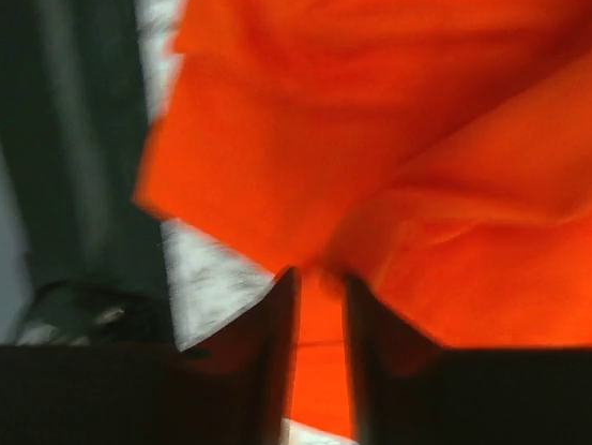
[INFO] lateral move to align with the orange cloth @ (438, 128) (inches): right: 2.1
[INFO] gripper approach offset of the orange cloth (inches): 2.9
